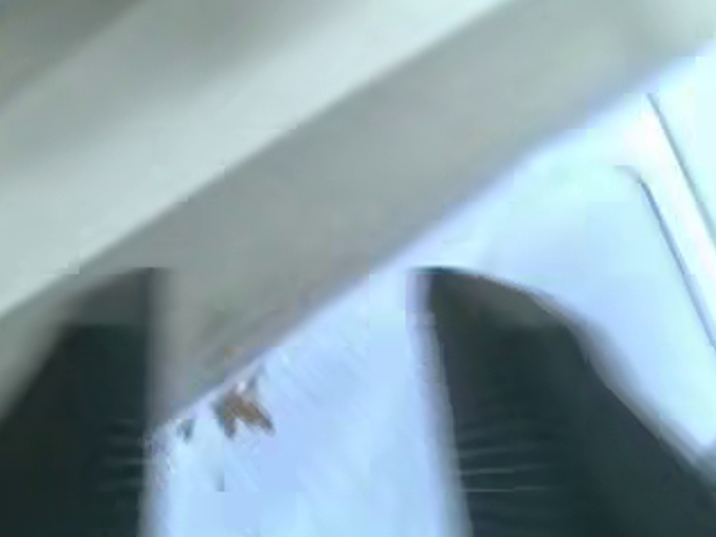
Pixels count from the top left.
more distant of the surface at (318, 379) / the surface at (563, 19):
surface at (563, 19)
the surface at (508, 311) observed depth (centimetres):
8.9
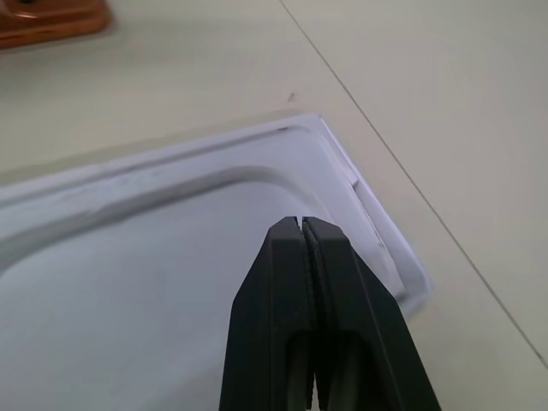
more distant of the surface at (184, 197) / the surface at (348, 128):
surface at (348, 128)
the surface at (324, 134) observed depth (centimetres):
16.7
